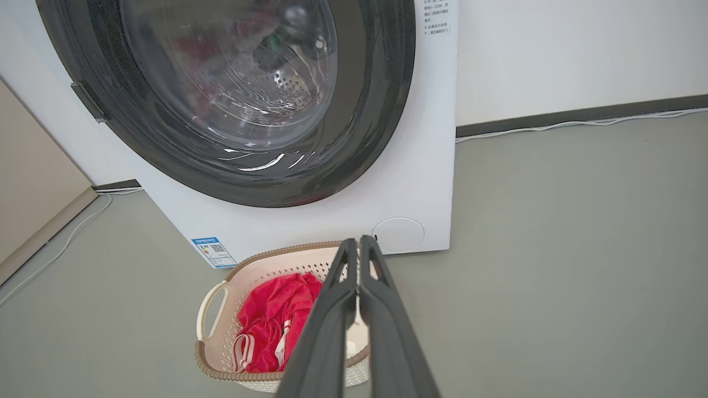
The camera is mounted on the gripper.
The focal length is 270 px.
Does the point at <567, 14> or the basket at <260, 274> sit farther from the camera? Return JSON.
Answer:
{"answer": "point at <567, 14>"}
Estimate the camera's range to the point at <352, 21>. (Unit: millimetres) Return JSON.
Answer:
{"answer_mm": 307}
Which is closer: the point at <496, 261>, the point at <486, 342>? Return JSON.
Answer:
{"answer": "point at <486, 342>"}
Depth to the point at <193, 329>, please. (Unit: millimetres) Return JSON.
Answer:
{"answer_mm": 598}
